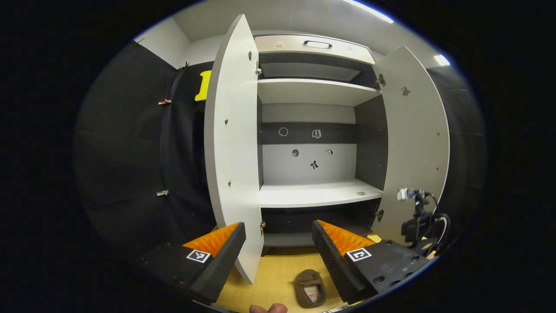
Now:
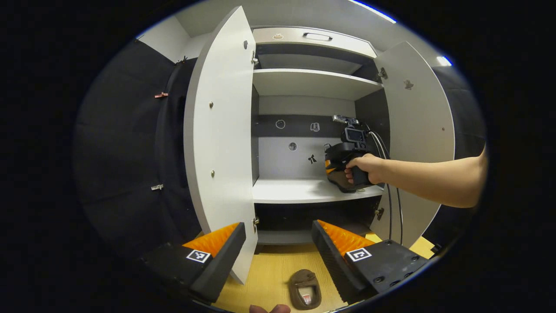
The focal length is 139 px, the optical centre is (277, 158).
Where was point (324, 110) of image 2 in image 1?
[325, 117]
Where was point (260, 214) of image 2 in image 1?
[266, 218]
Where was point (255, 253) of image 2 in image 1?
[262, 254]
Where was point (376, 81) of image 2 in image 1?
[374, 87]
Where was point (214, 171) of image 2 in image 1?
[230, 181]
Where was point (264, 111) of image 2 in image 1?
[267, 119]
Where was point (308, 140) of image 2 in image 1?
[310, 147]
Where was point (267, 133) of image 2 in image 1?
[271, 141]
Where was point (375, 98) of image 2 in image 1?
[374, 104]
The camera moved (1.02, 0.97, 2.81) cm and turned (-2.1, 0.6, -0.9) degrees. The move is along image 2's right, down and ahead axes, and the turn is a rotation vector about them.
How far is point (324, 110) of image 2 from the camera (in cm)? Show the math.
In image 1: (325, 117)
Lens distortion: too large to triangulate
Estimated depth ≈ 63.1 cm
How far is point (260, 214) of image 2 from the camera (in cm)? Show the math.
In image 1: (266, 218)
Lens distortion: too large to triangulate
Estimated depth ≈ 59.8 cm
